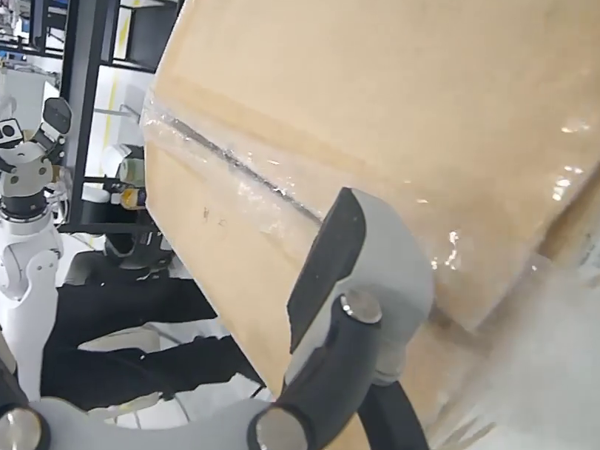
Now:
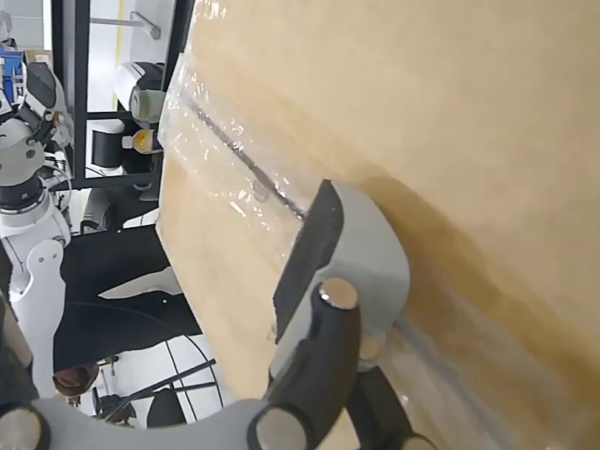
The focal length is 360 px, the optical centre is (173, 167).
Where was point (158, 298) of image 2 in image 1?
[136, 354]
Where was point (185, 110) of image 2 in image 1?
[170, 114]
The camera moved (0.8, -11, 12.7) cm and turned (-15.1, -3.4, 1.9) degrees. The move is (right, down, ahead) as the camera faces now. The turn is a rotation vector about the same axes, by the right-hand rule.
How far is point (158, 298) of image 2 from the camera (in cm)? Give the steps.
Match in image 1: (136, 354)
Lens distortion: small
With the camera's turn undone = (136, 354) rotated by (15.1, 3.4, -1.9) degrees = (164, 246)
Parallax in y = 246 - 298 = -52 px
Pixels from centre = 246 - 167 = 79 px
Depth = (focal length * move down - pixels from centre * move ahead) / parallax = (360 * (-11) - 79 * 12.7) / (-52) = (-3960 - 1003.3) / (-52) = -4963.3 / (-52) = 95.4 cm
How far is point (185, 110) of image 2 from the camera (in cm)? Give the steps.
Match in image 1: (170, 114)
Lens distortion: small
With the camera's turn undone = (170, 114) rotated by (15.1, 3.4, -1.9) degrees = (189, 10)
Parallax in y = 10 - 110 = -100 px
Pixels from centre = 10 - 167 = -157 px
Depth = (focal length * move down - pixels from centre * move ahead) / parallax = (360 * (-11) - (-157) * 12.7) / (-100) = (-3960 - (-1993.9)) / (-100) = -1966.1 / (-100) = 19.7 cm
